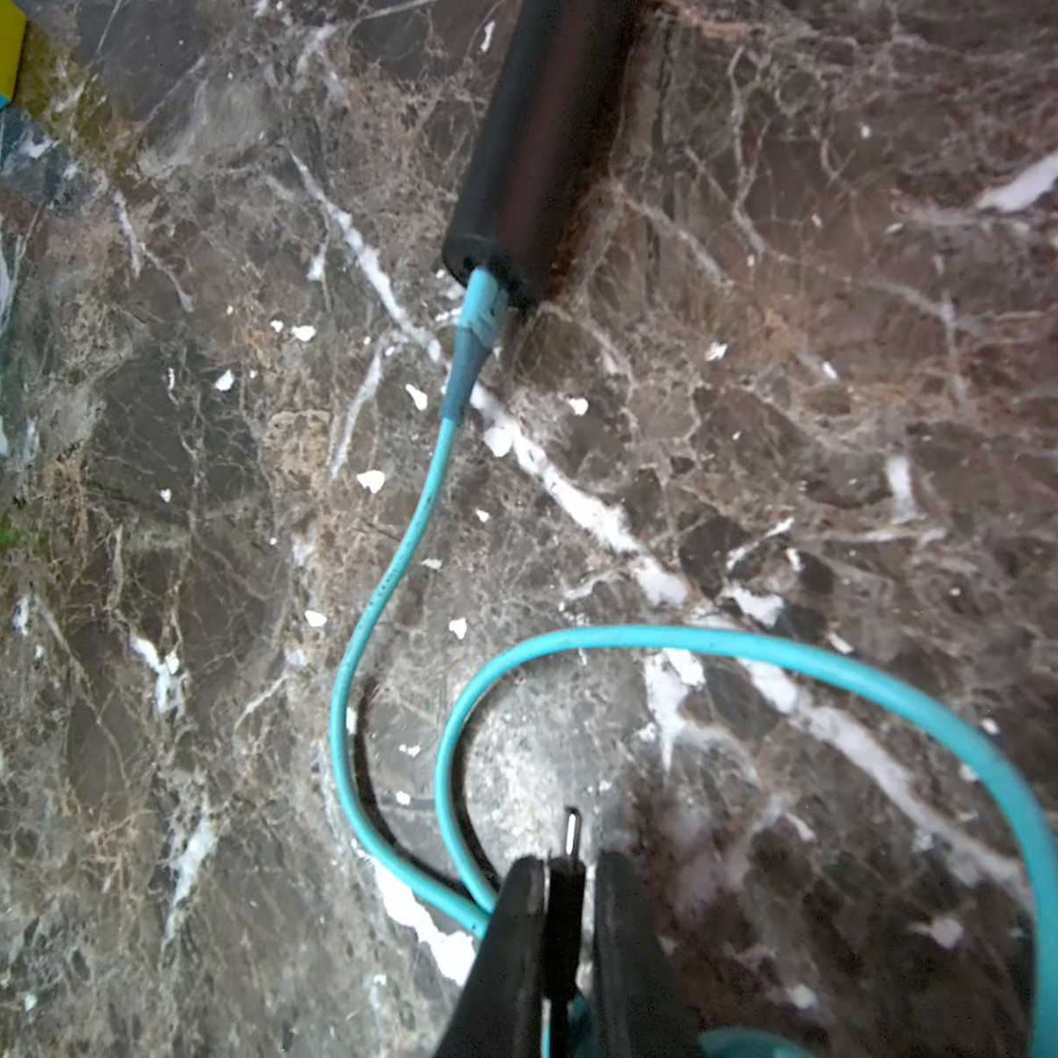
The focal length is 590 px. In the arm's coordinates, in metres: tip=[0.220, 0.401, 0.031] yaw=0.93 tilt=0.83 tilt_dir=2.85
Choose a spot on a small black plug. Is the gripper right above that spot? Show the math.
Small black plug: at (566, 902)
Going straight down, the gripper lands at: (565, 882)
Gap right in the image ≈ 0.002 m
Gap up in the image ≈ -0.001 m
Image right, in the arm's axes = (cos(yaw), sin(yaw)) = (cos(0.93), sin(0.93)) = (0.598, 0.802)
Image up, in the arm's axes = (-sin(yaw), cos(yaw)) = (-0.802, 0.598)
Move = gap right · image right + gap up · image up = 0.002 · (0.598, 0.802) + (-0.001) · (-0.802, 0.598) = (0.002, 0.001) m
Goal = tip + move = (0.220, 0.401) + (0.002, 0.001) = (0.222, 0.402) m
Distance to move = √(0.002² + 0.001²) = 0.002 m
Lined up (within 0.02 m)? 0.002 < 0.02, so yes
